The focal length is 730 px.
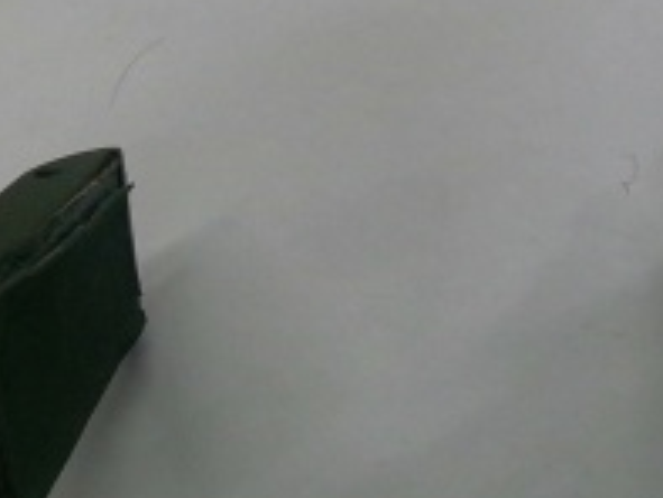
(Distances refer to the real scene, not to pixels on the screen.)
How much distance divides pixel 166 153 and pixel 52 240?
0.04 meters

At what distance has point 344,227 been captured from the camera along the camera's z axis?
0.361 ft

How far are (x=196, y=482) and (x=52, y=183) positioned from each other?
1.67 inches

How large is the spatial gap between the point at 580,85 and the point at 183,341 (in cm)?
7.4

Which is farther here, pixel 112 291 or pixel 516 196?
pixel 516 196

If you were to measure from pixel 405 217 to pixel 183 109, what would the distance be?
41 millimetres

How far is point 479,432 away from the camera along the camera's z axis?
0.10 metres

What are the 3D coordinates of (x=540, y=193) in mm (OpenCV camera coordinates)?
(32, -9, 110)

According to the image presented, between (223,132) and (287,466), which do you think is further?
(223,132)

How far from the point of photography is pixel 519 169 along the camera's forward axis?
111 mm

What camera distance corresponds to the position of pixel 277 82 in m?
0.12

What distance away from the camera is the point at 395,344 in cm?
10.2

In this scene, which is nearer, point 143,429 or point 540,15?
point 143,429

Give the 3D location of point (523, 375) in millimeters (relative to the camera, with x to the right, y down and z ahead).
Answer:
(26, 17, 99)

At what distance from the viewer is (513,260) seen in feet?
0.35

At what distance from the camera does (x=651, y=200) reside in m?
0.11

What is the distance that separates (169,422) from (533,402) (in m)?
0.05

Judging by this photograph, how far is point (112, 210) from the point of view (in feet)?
0.29

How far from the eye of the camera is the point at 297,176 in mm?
114

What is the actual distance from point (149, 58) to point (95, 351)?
0.194 ft

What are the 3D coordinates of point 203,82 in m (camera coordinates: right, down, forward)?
(-0.021, -0.028, 0.122)
